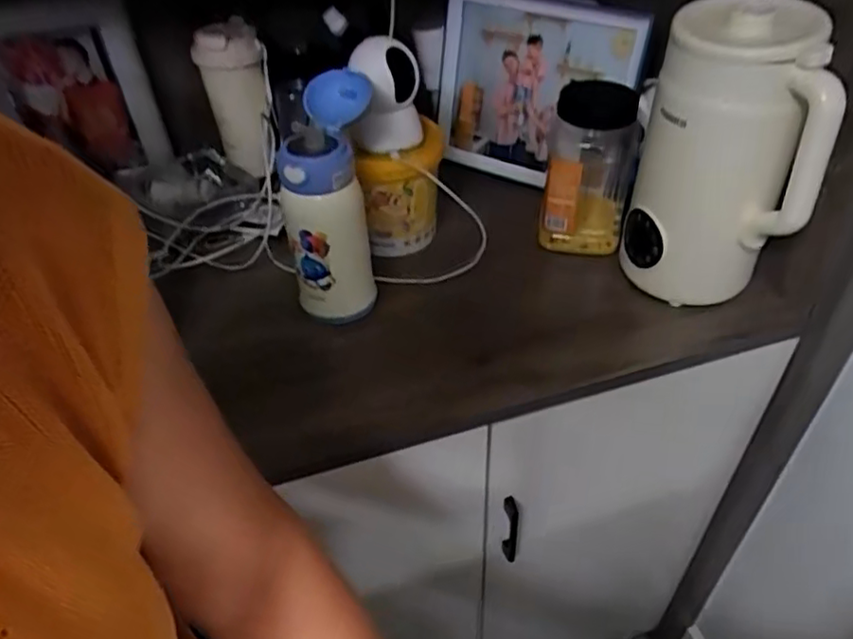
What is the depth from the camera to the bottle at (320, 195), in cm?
67.8
